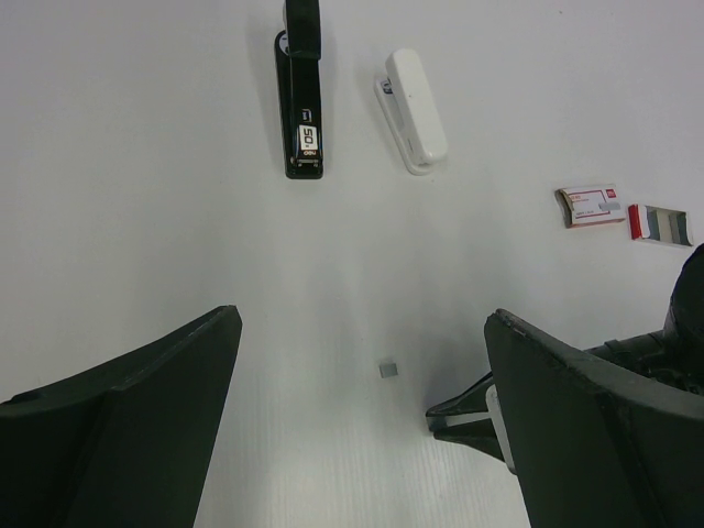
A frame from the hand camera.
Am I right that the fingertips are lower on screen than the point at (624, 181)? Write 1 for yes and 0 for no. 1
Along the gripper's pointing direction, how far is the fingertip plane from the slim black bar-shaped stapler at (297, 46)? 0.268 m
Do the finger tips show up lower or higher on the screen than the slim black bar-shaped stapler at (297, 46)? lower
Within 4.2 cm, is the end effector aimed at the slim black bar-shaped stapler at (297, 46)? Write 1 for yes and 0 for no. 0
